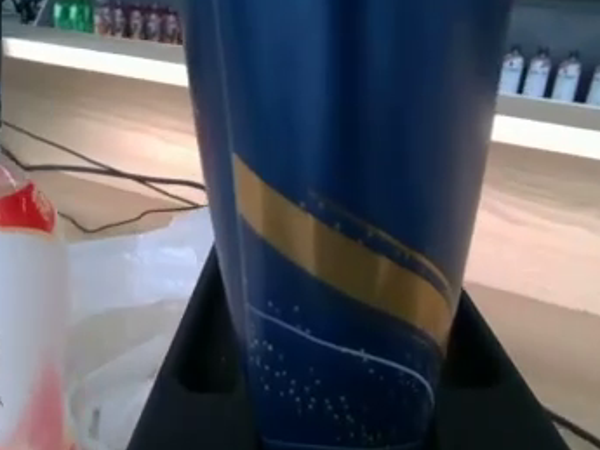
Prompt: How far does point x=25, y=98 sit from point x=543, y=19?
a. 1672 millimetres
b. 987 millimetres
c. 2832 millimetres
Response: a

Prompt: Please report the distance between the lens and point x=536, y=297.
a. 487 millimetres
b. 222 millimetres
c. 329 millimetres
d. 149 millimetres
Response: a

Prompt: I wonder if point x=141, y=219 is further away from the camera than point x=164, y=258.
a. Yes
b. No
Response: a

Prompt: Let me know the depth of point x=146, y=139.
a. 327 millimetres
b. 180 millimetres
c. 1076 millimetres
d. 593 millimetres
Response: d

Prompt: camera to point x=543, y=19 distance pls
a. 1102 millimetres
b. 669 millimetres
c. 406 millimetres
d. 1815 millimetres
Response: d

Prompt: whats closer to the camera point x=25, y=98 or point x=536, y=145
a. point x=536, y=145
b. point x=25, y=98
Response: a

